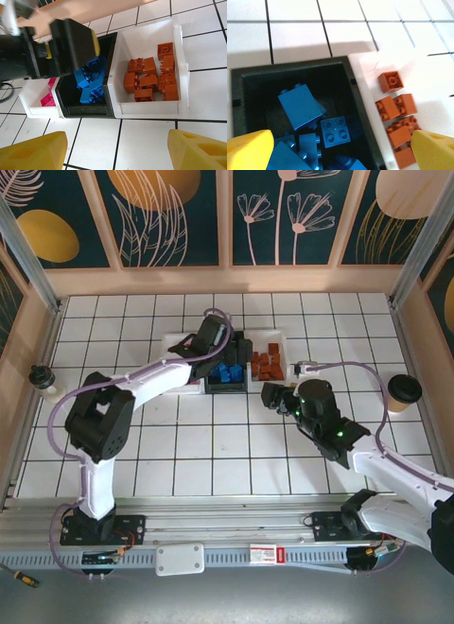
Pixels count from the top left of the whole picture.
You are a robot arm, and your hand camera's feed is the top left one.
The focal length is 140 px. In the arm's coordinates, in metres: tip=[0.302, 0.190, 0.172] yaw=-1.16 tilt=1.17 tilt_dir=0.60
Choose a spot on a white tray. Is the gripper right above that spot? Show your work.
White tray: at (35, 109)
Spot straight below the gripper: (159, 169)
Error right in the picture ≈ -0.255 m
Error up in the picture ≈ 0.132 m
Picture right, in the arm's axes = (cos(yaw), sin(yaw)) = (cos(-1.16), sin(-1.16)) = (0.399, -0.917)
Picture up, in the arm's axes = (-sin(yaw), cos(yaw)) = (0.917, 0.399)
Move = error right × picture right + error up × picture up = -0.255 × (0.399, -0.917) + 0.132 × (0.917, 0.399) = (0.019, 0.287) m
New position = tip + move = (0.302, 0.190) + (0.019, 0.287) = (0.321, 0.477) m
Length of the move = √(0.019² + 0.287²) = 0.288 m
Lined up (within 0.02 m)? 0.288 ≥ 0.02, so no
